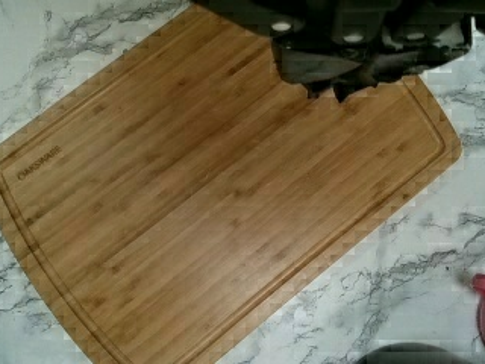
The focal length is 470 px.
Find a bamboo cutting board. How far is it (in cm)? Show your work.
Pixel: (206, 197)
Edges: (127, 50), (303, 285)
Size in pixels = sqrt((303 - 127)^2 + (285 - 50)^2) = 294 px
Real size ≈ 29.3 cm
Distance = focal length * real size / size in pixels = 470 * 29.3 / 294 = 46.8 cm
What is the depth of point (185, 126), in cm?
46.5
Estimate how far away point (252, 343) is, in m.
0.434
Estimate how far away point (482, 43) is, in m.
0.499
